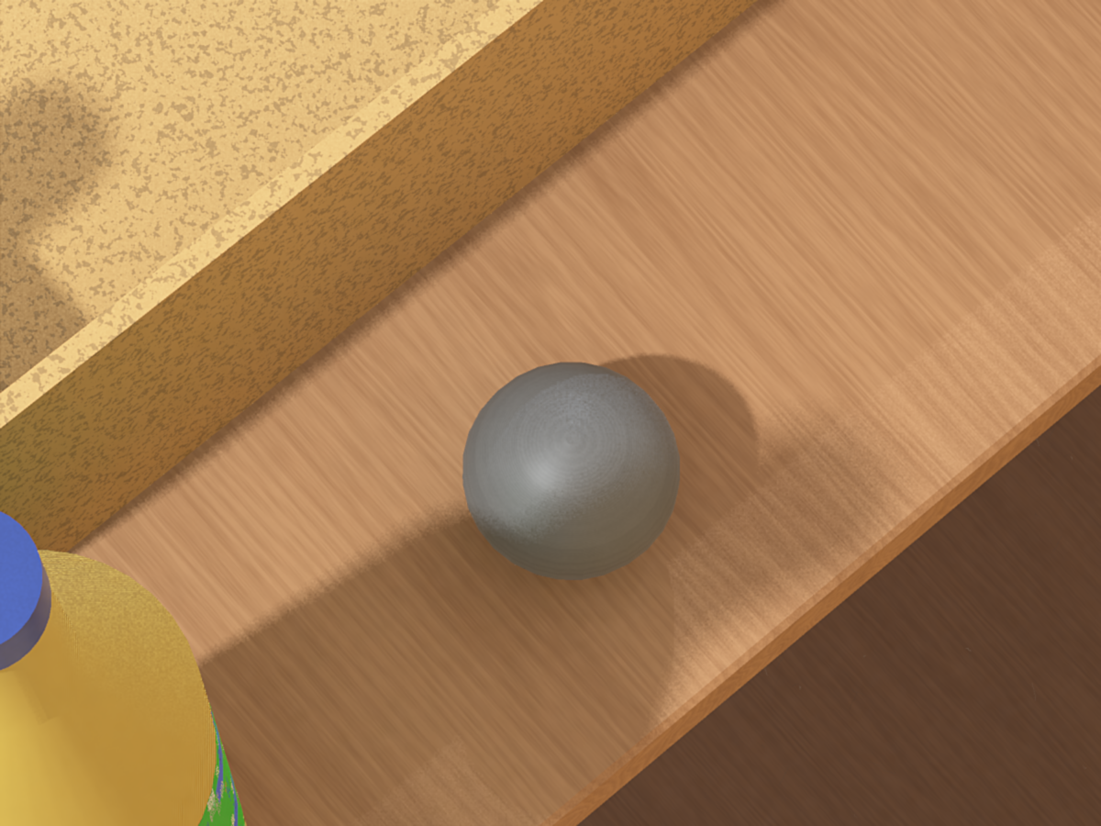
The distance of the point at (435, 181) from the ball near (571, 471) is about 86 mm.
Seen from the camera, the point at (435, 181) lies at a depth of 1130 mm.
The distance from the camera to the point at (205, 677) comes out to 1148 mm.
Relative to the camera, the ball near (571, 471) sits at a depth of 1107 mm.
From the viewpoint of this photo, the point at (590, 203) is 1188 mm away.
